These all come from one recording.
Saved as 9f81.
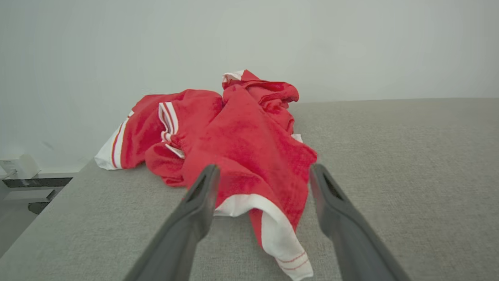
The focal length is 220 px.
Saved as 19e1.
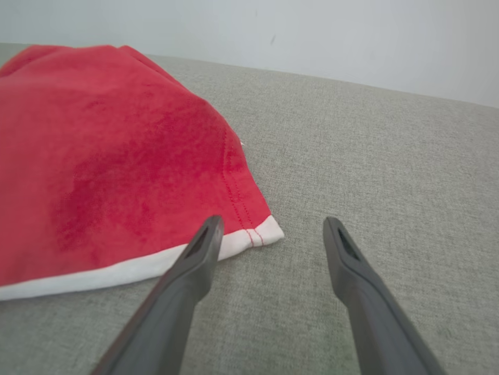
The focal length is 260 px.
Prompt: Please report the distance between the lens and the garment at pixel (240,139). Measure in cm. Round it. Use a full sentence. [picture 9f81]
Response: Looking through the camera, the garment at pixel (240,139) is about 23 centimeters away.

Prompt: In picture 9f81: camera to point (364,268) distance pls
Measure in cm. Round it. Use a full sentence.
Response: Point (364,268) is at a depth of 6 centimeters.

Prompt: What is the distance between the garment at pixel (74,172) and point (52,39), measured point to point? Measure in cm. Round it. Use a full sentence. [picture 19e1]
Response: Going straight from the garment at pixel (74,172) to point (52,39) covers 71 centimeters.

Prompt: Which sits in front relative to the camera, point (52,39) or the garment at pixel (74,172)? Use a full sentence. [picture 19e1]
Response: Looking at point (52,39) and the garment at pixel (74,172), what sits nearer the lens is the garment at pixel (74,172).

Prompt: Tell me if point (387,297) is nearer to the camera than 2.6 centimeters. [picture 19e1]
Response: no

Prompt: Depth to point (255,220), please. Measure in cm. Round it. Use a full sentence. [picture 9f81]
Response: Point (255,220) has a depth from the camera of 17 centimeters.

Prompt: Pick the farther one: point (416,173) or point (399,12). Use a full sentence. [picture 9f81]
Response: Between point (416,173) and point (399,12), the one lying at greater depth is point (399,12).

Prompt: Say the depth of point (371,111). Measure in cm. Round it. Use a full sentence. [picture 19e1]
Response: The depth of point (371,111) is 24 centimeters.

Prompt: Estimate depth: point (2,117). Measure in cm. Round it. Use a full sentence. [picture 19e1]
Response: Looking through the camera, point (2,117) is about 11 centimeters away.

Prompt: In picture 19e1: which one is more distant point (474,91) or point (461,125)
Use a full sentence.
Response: Of point (474,91) and point (461,125), the one sitting further away is point (474,91).

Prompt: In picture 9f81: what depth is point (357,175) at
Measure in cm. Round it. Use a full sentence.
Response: The distance from the camera to point (357,175) is 24 centimeters.

